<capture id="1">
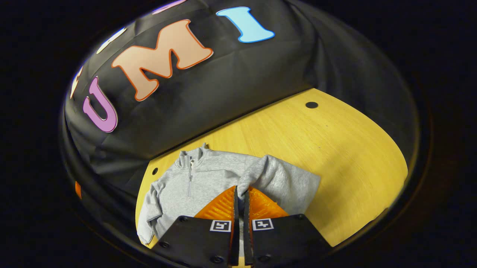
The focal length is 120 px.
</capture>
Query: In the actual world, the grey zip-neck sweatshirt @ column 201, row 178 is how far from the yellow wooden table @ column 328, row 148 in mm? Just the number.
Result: 405
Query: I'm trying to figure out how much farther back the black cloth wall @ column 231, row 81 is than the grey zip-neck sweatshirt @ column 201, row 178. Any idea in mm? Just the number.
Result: 92
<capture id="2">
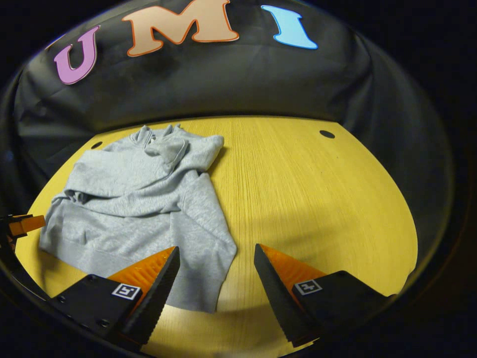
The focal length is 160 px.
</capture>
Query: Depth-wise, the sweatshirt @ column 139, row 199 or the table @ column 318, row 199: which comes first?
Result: sweatshirt
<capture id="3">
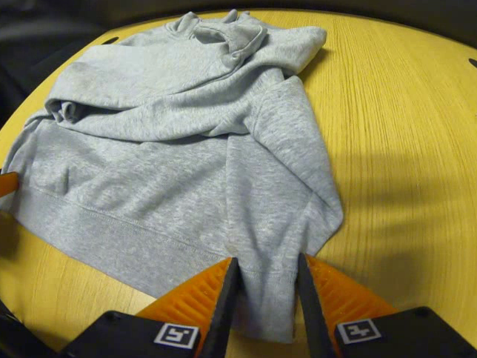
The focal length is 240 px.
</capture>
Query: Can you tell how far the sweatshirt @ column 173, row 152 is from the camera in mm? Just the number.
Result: 205
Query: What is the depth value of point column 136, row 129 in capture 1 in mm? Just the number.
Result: 444
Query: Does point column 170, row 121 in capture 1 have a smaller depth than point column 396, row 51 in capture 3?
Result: no
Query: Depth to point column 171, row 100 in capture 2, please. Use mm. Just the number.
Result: 471
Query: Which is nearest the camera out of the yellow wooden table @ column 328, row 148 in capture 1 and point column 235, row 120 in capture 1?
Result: yellow wooden table @ column 328, row 148 in capture 1
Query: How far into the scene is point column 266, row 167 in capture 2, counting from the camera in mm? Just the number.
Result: 335
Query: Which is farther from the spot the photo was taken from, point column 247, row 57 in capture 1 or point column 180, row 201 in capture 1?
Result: point column 247, row 57 in capture 1
